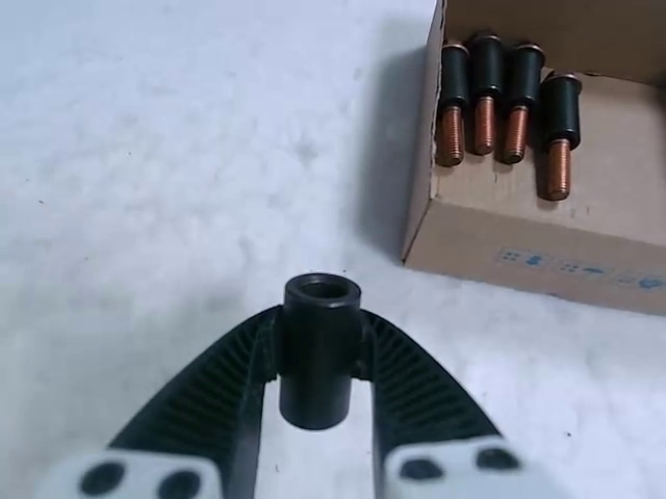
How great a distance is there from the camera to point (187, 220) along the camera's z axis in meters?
0.21

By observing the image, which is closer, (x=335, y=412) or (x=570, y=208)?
(x=335, y=412)

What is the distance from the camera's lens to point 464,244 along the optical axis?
174mm

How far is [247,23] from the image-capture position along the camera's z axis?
0.28m

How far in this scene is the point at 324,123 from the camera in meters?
0.24

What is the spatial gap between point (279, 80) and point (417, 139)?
0.09 m

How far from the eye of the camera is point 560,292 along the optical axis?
0.19m

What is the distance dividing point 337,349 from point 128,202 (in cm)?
14.5

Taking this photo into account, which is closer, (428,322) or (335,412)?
(335,412)

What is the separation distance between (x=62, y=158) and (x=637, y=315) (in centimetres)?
27.0

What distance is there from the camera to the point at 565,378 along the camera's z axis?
7.25 inches

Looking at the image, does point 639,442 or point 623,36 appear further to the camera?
point 623,36

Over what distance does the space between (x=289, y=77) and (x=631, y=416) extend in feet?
0.74

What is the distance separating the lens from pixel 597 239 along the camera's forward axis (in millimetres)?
156

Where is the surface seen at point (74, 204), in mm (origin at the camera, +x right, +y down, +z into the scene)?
(-123, -21, 216)

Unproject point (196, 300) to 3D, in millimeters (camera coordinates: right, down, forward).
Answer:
(-61, 21, 195)

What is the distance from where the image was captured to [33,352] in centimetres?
18.3

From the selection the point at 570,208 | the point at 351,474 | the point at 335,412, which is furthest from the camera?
the point at 570,208

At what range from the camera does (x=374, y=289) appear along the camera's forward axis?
19.9 centimetres

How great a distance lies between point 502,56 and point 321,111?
0.313ft

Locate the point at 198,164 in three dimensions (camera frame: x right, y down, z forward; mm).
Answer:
(-70, -41, 228)

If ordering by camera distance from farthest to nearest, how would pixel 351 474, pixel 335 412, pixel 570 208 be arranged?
pixel 570 208 → pixel 351 474 → pixel 335 412

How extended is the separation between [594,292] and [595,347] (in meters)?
0.02
